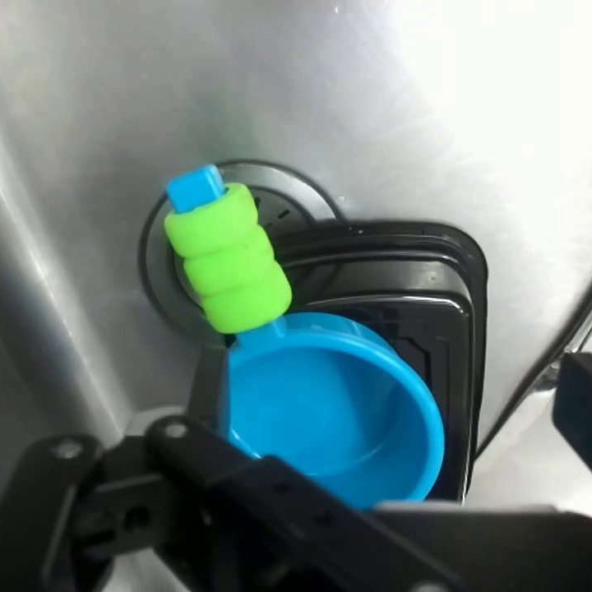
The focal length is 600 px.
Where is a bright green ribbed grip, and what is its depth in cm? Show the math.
Pixel: (232, 268)
Edges: (204, 205), (261, 325)
Apparent size = √((261 − 204)² + (325 − 205)²) = 133 px
Physical size ≈ 5.2 cm
Distance = focal length × physical size ÷ apparent size = 600 × 5.2 ÷ 133 = 23.5 cm
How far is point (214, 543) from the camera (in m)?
0.098
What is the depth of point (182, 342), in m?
0.356
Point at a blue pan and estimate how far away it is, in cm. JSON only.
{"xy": [326, 410], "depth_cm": 29.8}
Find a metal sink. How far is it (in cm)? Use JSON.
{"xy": [482, 123], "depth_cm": 30.0}
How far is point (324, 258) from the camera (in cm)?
31.8
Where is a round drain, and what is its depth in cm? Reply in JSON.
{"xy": [289, 201], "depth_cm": 31.7}
